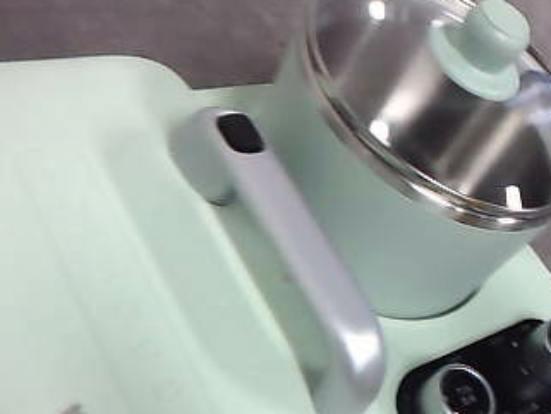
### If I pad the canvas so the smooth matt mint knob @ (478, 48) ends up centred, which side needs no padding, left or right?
Left

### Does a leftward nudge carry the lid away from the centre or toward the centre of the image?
Toward the centre

